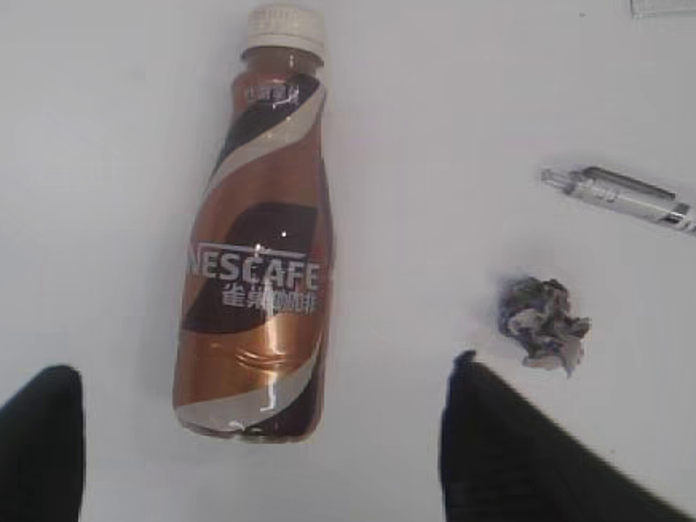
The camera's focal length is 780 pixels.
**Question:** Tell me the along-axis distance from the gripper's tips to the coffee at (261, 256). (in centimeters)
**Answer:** Looks like 15.6 centimeters.

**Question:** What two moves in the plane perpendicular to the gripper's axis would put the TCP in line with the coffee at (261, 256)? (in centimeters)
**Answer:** Go 0.1 centimeters to the right and 4.3 centimeters down.

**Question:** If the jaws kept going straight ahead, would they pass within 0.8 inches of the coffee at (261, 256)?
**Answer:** no

